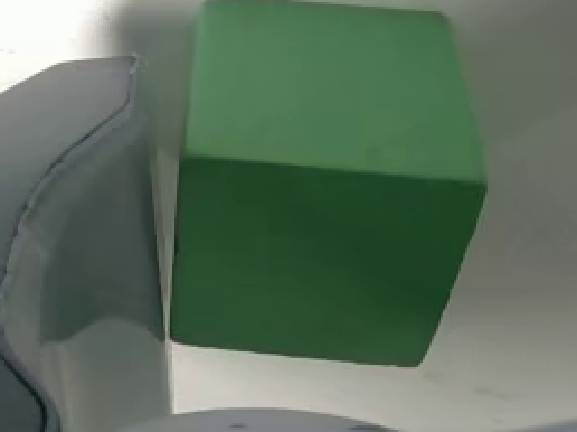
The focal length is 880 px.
As seen in the photo, which lies farther from the camera: the green cube located at (327, 168) or the spot at pixel (481, 36)? It may not be in the frame, in which case answer "skip".
The spot at pixel (481, 36).

Which is closer to the camera if you compare the spot at pixel (329, 189) and the spot at pixel (484, 390)?
The spot at pixel (329, 189).

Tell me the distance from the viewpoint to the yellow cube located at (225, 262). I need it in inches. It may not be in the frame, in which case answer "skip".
skip

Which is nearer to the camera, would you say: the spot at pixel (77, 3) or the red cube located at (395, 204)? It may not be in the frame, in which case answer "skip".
skip

